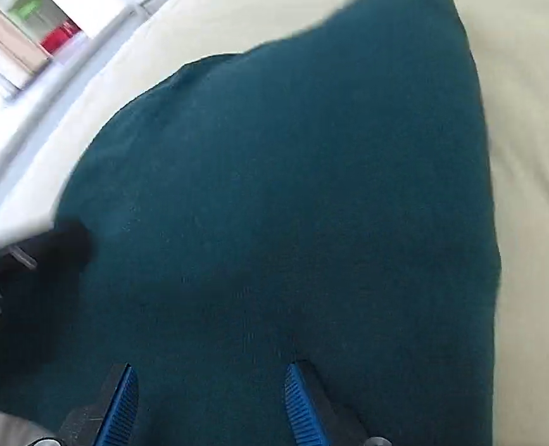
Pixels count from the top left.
I need to know: is the surface at (233, 35) nearer the camera than the surface at (512, 410) is? True or false?
False
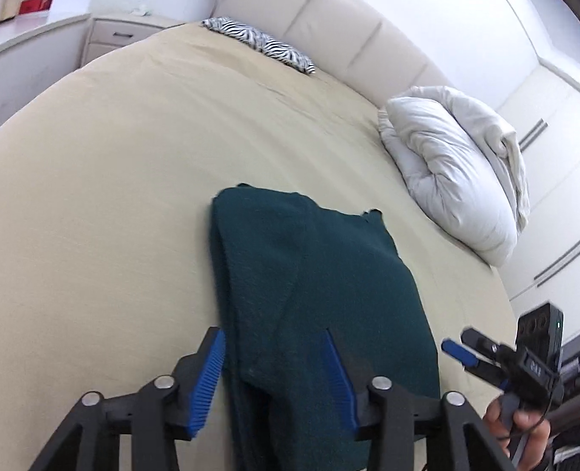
I need to know: is the surface at (182, 326) nearer the camera than the surface at (429, 207) is? True or false?
True
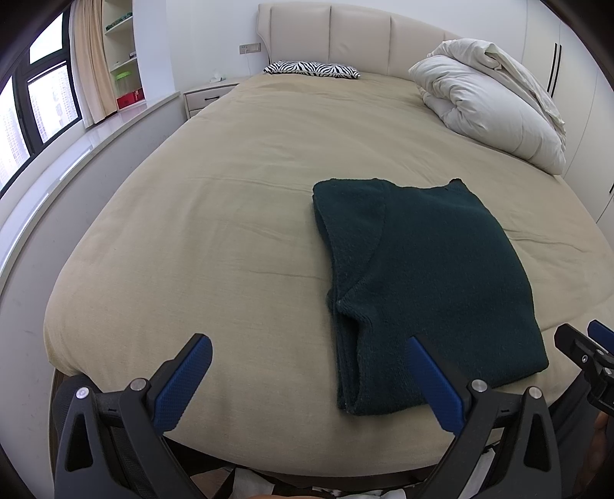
I need to know: is the surface at (443, 341) nearer the camera than the surface at (260, 449) is? True or false?
False
